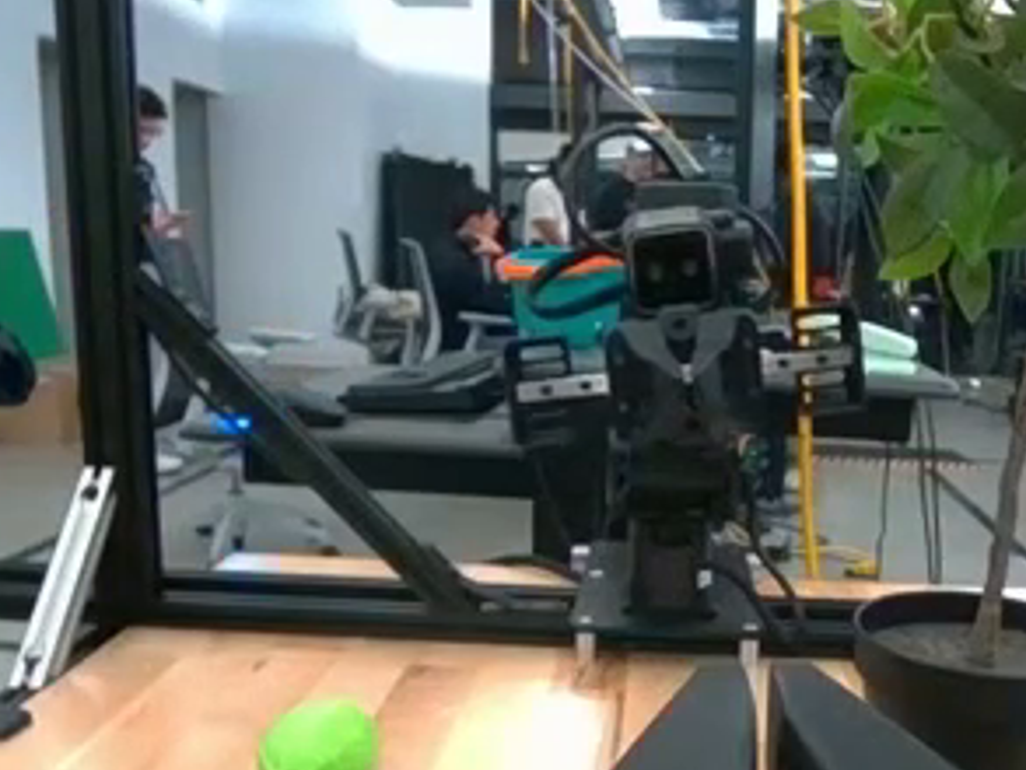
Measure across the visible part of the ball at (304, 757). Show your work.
Physical size ≈ 5.1 cm
Edge pixels: (257, 757), (372, 757)
Size in the image = 372 − 257 = 115 px
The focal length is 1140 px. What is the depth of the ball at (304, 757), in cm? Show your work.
Depth = focal length × physical size ÷ size in the image = 1140 × 5.1 ÷ 115 = 50.6 cm
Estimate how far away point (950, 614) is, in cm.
57.9
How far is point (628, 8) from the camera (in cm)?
458.9
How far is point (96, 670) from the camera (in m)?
0.677
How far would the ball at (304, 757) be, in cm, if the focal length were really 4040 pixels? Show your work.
Depth = focal length × physical size ÷ size in the image = 4040 × 5.1 ÷ 115 = 179.2 cm
